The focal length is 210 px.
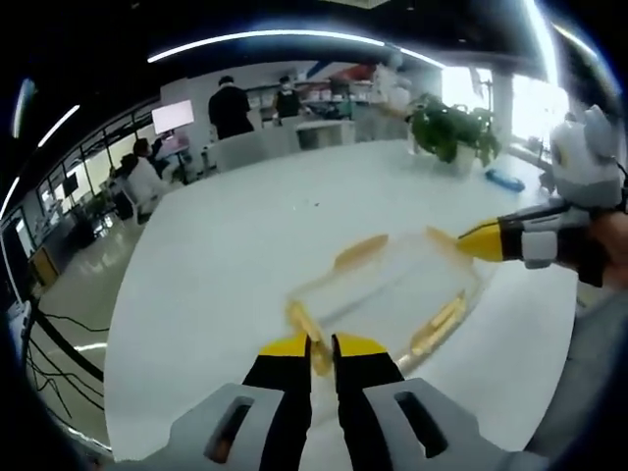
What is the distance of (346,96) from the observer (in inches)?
150.02

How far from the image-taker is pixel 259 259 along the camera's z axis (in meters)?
0.33

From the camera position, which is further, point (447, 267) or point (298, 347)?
point (447, 267)

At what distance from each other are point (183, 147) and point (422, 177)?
2735 mm

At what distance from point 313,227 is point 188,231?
1.032 feet

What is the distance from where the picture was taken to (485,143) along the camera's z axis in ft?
1.72

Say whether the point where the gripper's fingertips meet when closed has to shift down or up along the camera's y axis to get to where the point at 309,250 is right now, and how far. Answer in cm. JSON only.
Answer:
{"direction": "up", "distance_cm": 2.6}

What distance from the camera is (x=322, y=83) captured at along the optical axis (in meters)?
4.16

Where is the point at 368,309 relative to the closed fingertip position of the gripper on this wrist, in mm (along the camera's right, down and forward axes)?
(62, 39, 113)

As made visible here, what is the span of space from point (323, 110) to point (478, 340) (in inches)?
214.07

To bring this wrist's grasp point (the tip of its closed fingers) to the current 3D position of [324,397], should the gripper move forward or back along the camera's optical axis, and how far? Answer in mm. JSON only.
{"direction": "forward", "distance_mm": 28}

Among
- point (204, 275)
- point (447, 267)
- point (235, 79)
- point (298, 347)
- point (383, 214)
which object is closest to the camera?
point (298, 347)

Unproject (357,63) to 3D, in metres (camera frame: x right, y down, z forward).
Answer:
(1.005, -4.583, 4.034)

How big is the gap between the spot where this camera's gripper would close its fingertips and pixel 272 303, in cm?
14.9

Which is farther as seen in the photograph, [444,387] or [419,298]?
[419,298]

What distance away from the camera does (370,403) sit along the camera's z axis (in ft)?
0.15

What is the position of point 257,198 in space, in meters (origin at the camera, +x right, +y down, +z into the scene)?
(-0.169, -0.101, 0.542)

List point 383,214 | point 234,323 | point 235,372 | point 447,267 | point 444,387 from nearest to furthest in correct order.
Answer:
point 444,387, point 235,372, point 234,323, point 447,267, point 383,214

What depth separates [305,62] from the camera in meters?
3.73

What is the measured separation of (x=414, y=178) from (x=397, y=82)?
1.11 meters

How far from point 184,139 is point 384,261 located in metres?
2.86

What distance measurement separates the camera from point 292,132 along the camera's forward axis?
96.7cm

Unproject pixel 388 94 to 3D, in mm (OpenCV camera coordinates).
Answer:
(481, -995, 1161)

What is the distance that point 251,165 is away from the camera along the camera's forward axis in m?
0.91

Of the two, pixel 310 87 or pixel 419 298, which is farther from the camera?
pixel 310 87

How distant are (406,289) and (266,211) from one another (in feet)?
1.15

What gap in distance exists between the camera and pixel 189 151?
3.43m
